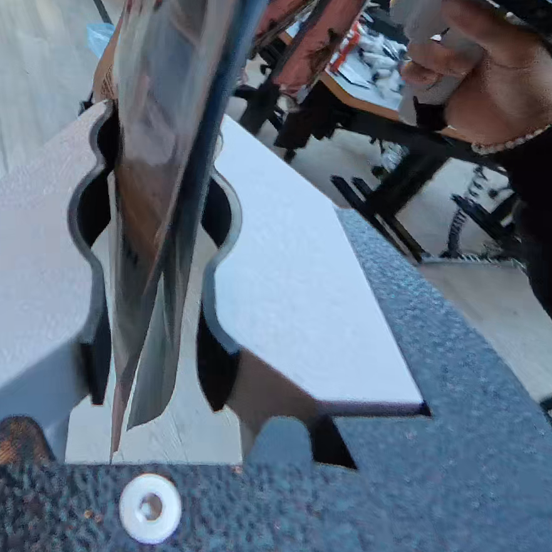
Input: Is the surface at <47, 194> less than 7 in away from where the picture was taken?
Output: Yes
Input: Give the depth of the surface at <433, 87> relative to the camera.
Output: 15 in
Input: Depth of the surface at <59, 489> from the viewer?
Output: 2 in
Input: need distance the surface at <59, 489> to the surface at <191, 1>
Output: 3 in
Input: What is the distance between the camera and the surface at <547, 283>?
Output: 18 in
